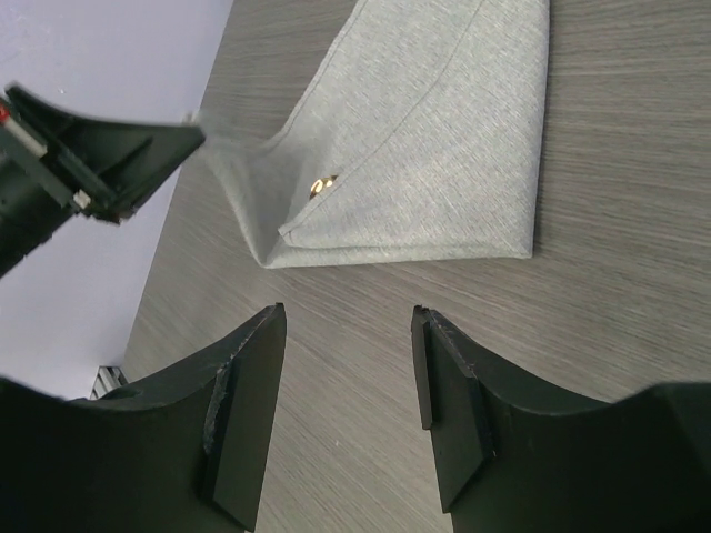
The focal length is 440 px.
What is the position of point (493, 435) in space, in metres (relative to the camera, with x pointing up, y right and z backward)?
(-0.027, 0.021, -0.068)

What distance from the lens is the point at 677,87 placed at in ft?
0.776

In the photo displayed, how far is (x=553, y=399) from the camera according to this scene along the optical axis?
0.229 feet

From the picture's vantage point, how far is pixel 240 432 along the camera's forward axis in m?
0.095

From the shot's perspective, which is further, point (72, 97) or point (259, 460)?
point (72, 97)

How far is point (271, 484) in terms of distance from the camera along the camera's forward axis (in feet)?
1.334

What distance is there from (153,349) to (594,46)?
624mm

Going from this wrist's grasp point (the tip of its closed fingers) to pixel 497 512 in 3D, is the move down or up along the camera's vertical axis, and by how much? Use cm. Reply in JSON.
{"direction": "down", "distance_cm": 2.3}

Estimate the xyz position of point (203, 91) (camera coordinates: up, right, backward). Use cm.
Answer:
(27.2, -24.0, -67.5)

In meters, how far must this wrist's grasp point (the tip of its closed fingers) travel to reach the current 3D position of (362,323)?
0.216

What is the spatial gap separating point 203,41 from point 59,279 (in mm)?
433

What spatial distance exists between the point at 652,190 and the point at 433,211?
135mm

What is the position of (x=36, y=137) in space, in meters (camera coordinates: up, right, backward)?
(0.083, -0.207, -0.277)

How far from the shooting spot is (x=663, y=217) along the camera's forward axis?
0.231 meters

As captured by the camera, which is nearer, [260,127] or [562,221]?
[562,221]

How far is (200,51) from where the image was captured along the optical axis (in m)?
0.679

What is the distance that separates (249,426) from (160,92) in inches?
27.37

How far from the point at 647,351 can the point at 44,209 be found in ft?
1.235

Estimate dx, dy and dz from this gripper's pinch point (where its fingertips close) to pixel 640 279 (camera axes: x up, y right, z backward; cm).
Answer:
(1.1, 15.6, -8.4)

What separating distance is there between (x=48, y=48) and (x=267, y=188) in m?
0.397

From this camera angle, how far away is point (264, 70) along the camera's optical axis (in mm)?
542

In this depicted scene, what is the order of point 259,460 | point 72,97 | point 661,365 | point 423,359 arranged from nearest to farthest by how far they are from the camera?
1. point 259,460
2. point 423,359
3. point 661,365
4. point 72,97

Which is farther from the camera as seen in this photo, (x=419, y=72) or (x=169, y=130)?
(x=419, y=72)

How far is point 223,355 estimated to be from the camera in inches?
3.82

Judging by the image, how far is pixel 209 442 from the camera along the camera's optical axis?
7.7 centimetres

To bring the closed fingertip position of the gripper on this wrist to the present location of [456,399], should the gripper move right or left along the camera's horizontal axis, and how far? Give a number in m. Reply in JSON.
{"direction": "right", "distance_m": 0.024}

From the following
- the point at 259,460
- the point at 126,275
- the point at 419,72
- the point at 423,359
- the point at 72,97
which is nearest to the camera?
the point at 259,460
